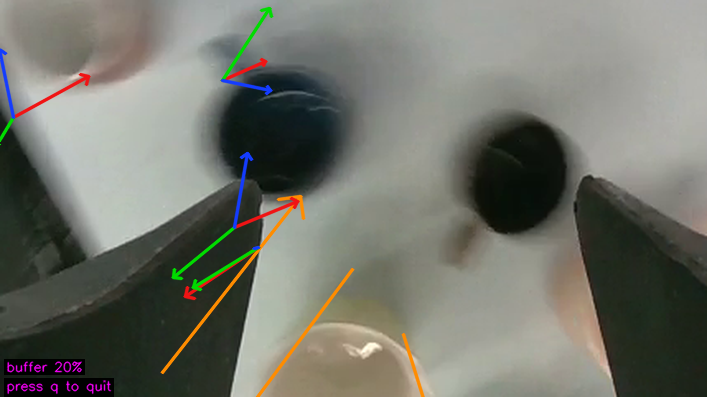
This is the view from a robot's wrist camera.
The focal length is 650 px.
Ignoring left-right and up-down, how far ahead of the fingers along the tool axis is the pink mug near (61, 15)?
17.7 centimetres along the approach axis.

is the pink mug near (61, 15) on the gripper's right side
No.

